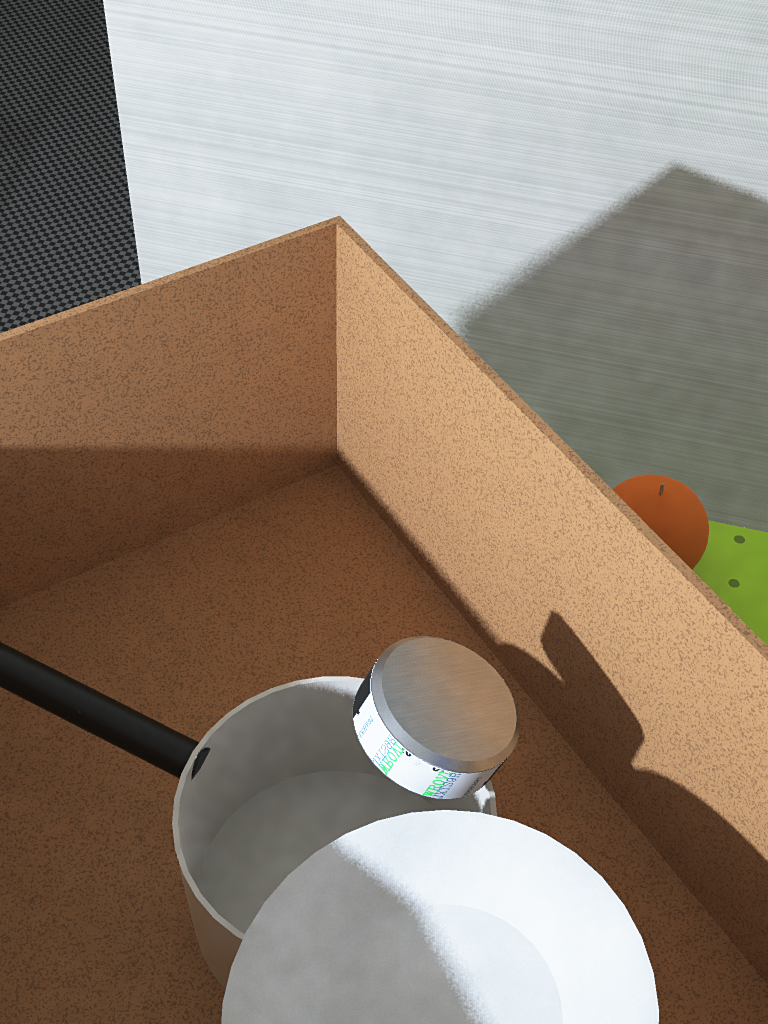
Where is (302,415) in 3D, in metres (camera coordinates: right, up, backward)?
(-0.057, 0.068, -0.965)

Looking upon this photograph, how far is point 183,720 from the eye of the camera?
2.851 feet

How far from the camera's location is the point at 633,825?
82.6cm

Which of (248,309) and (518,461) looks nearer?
(518,461)

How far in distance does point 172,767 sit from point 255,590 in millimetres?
217

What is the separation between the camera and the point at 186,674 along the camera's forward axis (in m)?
0.893

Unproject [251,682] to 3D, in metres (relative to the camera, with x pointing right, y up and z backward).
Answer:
(-0.086, -0.110, -0.890)

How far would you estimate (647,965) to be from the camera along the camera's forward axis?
623mm

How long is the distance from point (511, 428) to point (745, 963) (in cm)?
32.6

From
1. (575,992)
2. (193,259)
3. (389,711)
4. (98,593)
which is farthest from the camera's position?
(193,259)

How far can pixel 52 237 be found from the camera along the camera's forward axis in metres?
2.763

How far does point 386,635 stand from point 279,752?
13.6 cm

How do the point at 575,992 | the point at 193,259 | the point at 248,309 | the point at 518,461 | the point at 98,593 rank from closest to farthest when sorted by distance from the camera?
the point at 575,992
the point at 518,461
the point at 248,309
the point at 98,593
the point at 193,259

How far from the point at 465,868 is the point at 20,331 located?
389mm

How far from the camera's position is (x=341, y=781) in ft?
2.747

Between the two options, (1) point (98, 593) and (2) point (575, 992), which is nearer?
(2) point (575, 992)

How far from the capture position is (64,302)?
2.627m

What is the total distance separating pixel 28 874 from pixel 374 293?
403 millimetres

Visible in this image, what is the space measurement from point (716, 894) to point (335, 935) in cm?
23.5

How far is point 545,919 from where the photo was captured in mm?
655

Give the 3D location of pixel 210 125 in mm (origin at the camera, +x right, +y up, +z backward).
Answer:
(-157, 350, -1247)

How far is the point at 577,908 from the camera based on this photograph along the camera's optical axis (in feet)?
2.136
